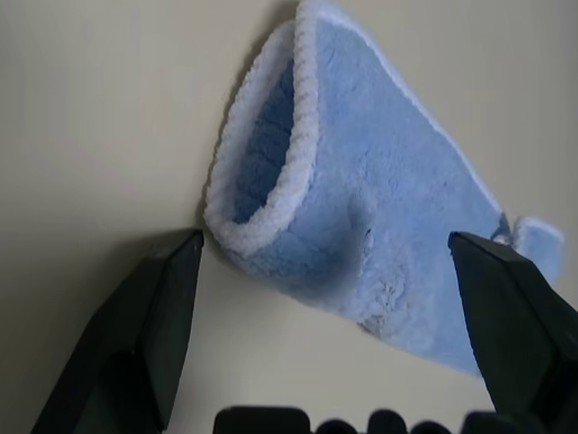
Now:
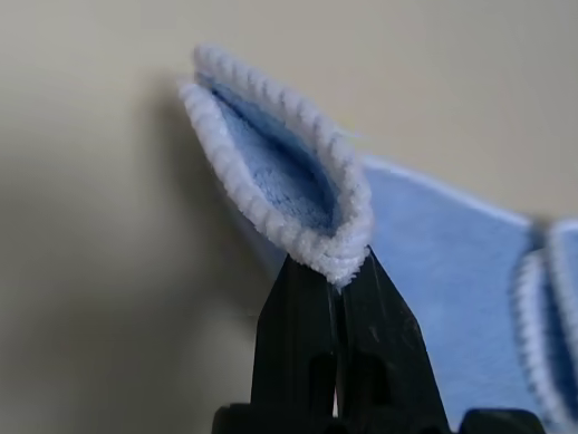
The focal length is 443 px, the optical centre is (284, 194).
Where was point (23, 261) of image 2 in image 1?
[32, 100]
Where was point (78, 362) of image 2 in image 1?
[77, 244]
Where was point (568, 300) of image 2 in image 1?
hidden
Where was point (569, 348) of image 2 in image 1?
hidden
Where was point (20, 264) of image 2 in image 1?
[27, 103]
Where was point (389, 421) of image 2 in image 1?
on the gripper
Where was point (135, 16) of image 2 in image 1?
out of view
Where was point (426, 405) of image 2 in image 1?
on the gripper
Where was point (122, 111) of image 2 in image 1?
out of view
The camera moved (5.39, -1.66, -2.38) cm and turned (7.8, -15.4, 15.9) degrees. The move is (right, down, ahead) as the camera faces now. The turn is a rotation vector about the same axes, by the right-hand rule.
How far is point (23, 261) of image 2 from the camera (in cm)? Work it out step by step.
In image 1: (32, 100)
Lens distortion: small
Without the rotation = (32, 100) rotated by (-7.8, 15.4, -15.9) degrees = (166, 216)
Shift in x = 166 − 23 = 143 px
Pixels from centre = 166 − 284 = -118 px
Depth = (focal length × move right − pixels from centre × move ahead) ÷ shift = (443 × 5.39 − (-118) × (-2.38)) ÷ 143 = (2387.77 − 280.84) ÷ 143 = 2106.93 ÷ 143 = 14.7 cm
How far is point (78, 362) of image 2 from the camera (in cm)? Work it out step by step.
In image 1: (77, 244)
Lens distortion: small
Without the rotation = (77, 244) rotated by (-7.8, 15.4, -15.9) degrees = (231, 337)
Shift in x = 231 − 78 = 153 px
Pixels from centre = 231 − 284 = -53 px
Depth = (focal length × move right − pixels from centre × move ahead) ÷ shift = (443 × 5.39 − (-53) × (-2.38)) ÷ 153 = (2387.77 − 126.14) ÷ 153 = 2261.63 ÷ 153 = 14.8 cm
